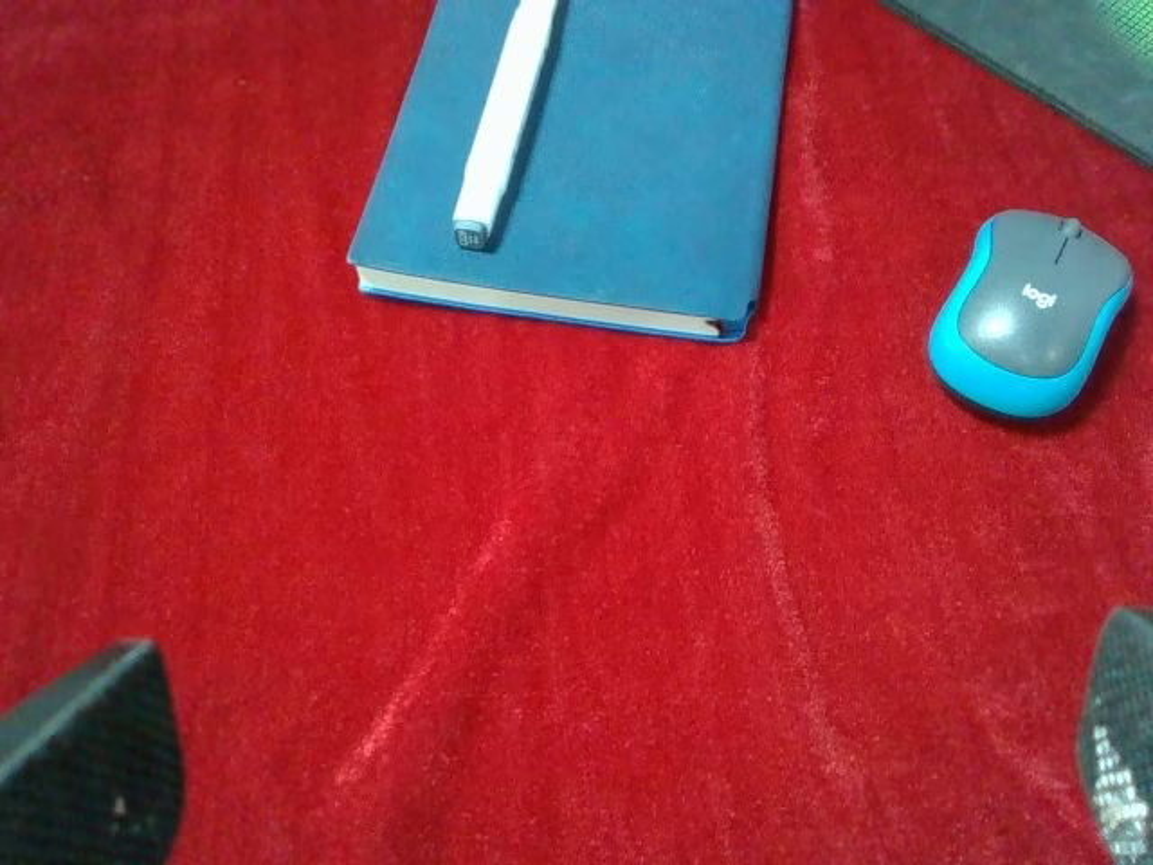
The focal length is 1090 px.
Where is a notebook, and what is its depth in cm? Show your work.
Location: (635, 215)
Edge pixels: (394, 127), (774, 173)
Apparent size = √((774 − 394)² + (173 − 127)²) = 383 px
Actual size ≈ 15.7 cm
Depth = focal length × actual size / apparent size = 1090 × 15.7 / 383 = 44.7 cm
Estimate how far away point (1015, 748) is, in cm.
34.2
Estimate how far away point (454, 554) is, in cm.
37.8
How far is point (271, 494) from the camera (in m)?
0.391
